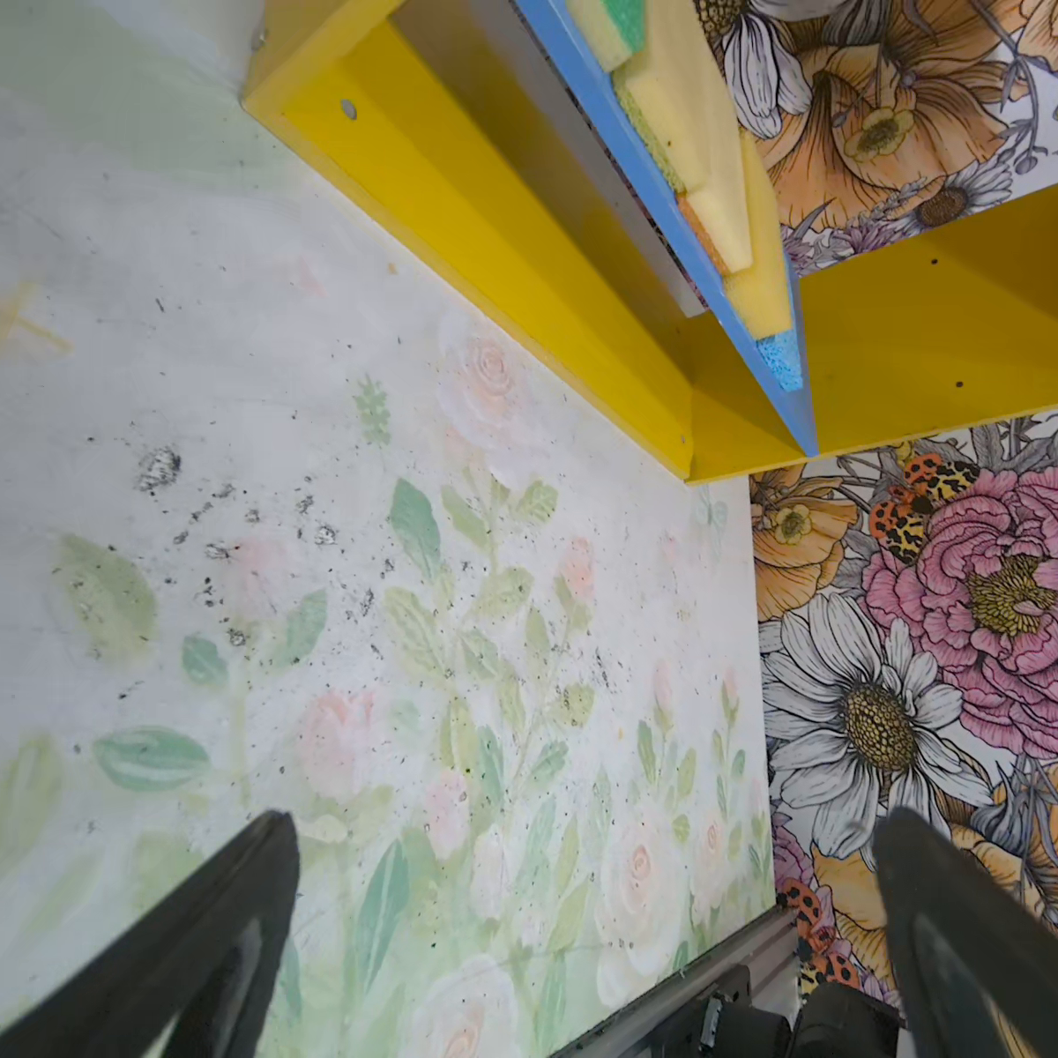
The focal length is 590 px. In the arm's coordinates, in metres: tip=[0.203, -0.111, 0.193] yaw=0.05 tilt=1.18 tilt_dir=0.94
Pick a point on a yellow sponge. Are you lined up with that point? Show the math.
Yellow sponge: at (755, 288)
Where the gripper would land if it went straight down: (91, 795)
Gap right in the picture ≈ 0.234 m
Gap up in the picture ≈ 0.266 m
Picture right, in the arm's axes = (cos(yaw), sin(yaw)) = (cos(0.05), sin(0.05)) = (0.999, 0.050)
Picture up, in the arm's axes = (-sin(yaw), cos(yaw)) = (-0.050, 0.999)
Move = gap right × picture right + gap up × picture up = 0.234 × (0.999, 0.050) + 0.266 × (-0.050, 0.999) = (0.220, 0.277) m
New position = tip + move = (0.203, -0.111) + (0.220, 0.277) = (0.423, 0.166) m
Length of the move = √(0.220² + 0.277²) = 0.354 m
Lined up (within 0.02 m)? 0.354 ≥ 0.02, so no
